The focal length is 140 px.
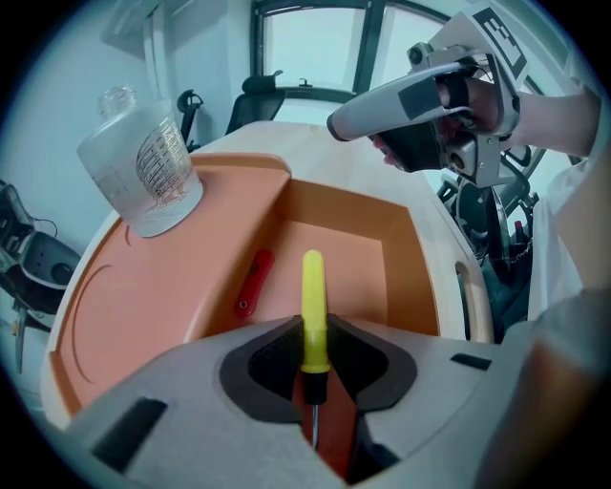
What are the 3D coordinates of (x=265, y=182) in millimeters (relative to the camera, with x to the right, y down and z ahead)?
(-34, -49, 108)

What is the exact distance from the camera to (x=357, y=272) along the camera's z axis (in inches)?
5.49

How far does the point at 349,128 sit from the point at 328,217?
0.086m

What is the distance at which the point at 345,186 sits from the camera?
240mm

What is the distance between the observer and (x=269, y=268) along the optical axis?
13.1 cm

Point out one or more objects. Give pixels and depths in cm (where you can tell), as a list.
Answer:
- box (417, 259): 9.8 cm
- clear bottle (141, 167)
- screwdriver (312, 287): 12.6 cm

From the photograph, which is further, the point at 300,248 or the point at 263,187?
the point at 300,248

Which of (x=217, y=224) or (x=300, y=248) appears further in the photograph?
(x=300, y=248)

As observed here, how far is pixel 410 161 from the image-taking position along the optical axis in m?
0.111

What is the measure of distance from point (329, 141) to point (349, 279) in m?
0.450

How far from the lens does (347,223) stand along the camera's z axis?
153mm

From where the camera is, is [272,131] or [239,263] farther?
[272,131]

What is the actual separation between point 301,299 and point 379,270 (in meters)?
0.087

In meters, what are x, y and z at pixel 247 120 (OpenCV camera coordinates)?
(-0.399, -0.810, 0.731)

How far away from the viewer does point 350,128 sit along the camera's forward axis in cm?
8.2

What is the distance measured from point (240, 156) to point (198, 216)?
7.0 centimetres

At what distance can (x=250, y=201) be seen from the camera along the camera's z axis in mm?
95

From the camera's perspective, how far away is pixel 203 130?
0.955m
